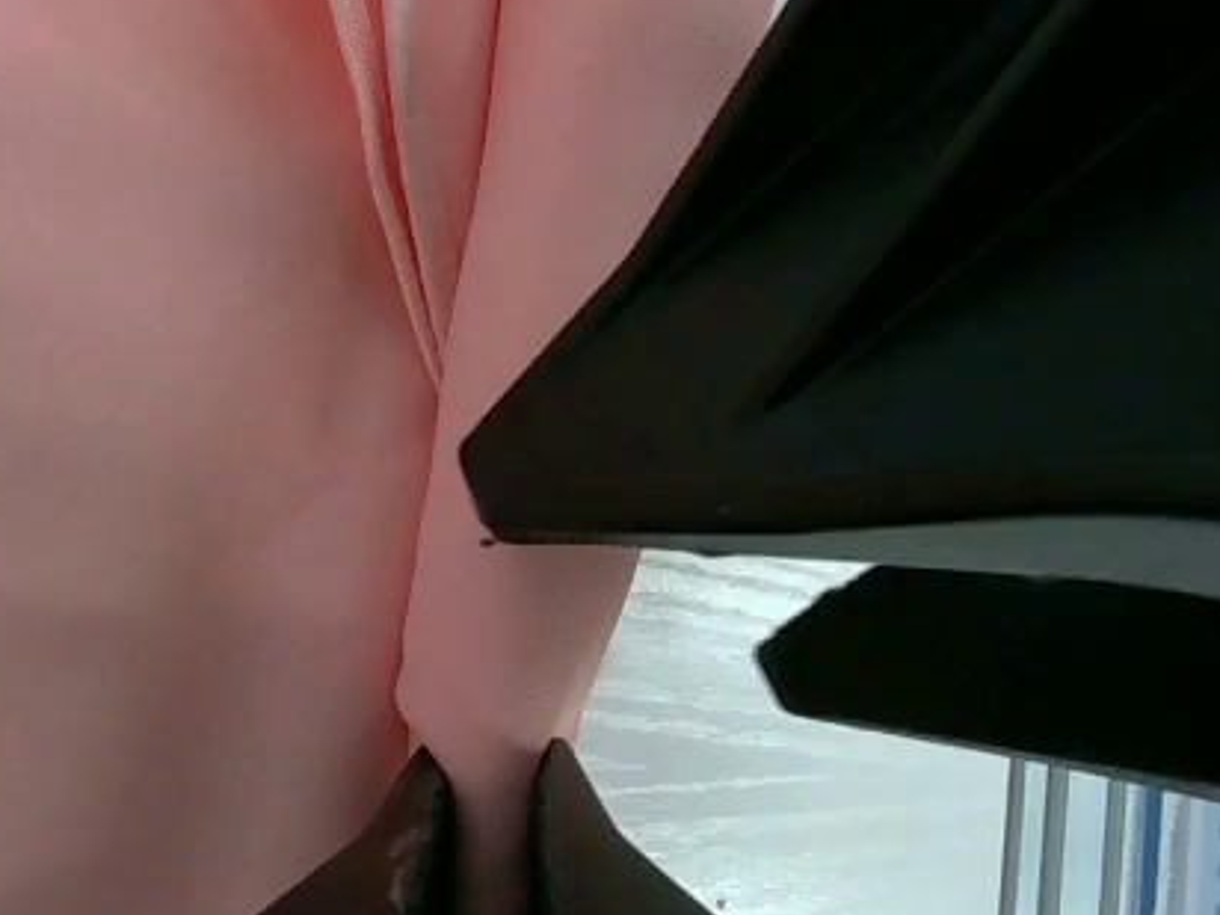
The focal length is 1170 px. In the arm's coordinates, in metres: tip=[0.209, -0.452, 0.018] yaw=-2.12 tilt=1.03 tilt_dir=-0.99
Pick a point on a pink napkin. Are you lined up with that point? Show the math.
Pink napkin: at (42, 282)
Going straight down, the gripper lands at: (483, 765)
Offset right in the picture ≈ -0.053 m
Offset up in the picture ≈ 0.056 m
Picture right, in the arm's axes = (cos(yaw), sin(yaw)) = (cos(-2.12), sin(-2.12)) = (-0.522, -0.853)
Picture up, in the arm's axes = (-sin(yaw), cos(yaw)) = (0.853, -0.522)
Move = offset right · picture right + offset up · picture up = -0.053 · (-0.522, -0.853) + 0.056 · (0.853, -0.522) = (0.075, 0.016) m
Target = tip + move = (0.209, -0.452) + (0.075, 0.016) = (0.284, -0.436) m
Distance to move = √(0.075² + 0.016²) = 0.077 m
Lined up (within 0.02 m)? 0.077 ≥ 0.02, so no
